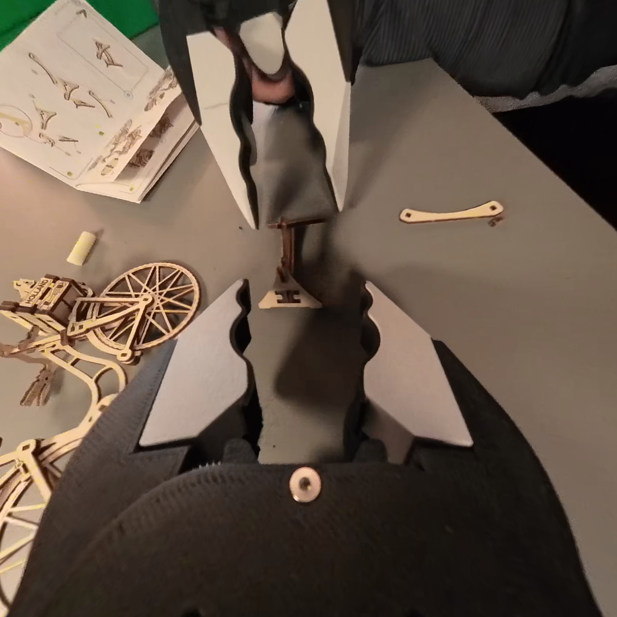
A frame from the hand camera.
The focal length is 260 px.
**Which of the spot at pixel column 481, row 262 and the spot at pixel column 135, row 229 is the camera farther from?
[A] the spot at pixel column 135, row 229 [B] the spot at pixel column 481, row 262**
[A] the spot at pixel column 135, row 229

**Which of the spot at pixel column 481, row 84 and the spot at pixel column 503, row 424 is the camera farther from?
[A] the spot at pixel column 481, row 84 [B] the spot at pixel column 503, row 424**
[A] the spot at pixel column 481, row 84

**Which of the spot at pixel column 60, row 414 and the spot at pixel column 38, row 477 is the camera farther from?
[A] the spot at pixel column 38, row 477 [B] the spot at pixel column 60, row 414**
[B] the spot at pixel column 60, row 414

